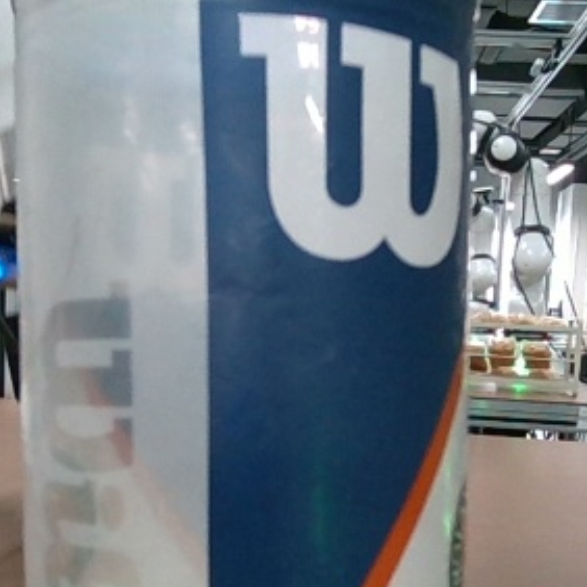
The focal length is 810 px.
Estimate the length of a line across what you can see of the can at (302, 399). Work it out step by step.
Real span ≈ 6.1 cm
Opposite edges: (23, 399), (461, 399)
Span in pixels = 461 − 23 = 438 px
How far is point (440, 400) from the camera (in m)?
0.111
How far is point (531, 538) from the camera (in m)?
0.616
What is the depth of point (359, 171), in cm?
9.9
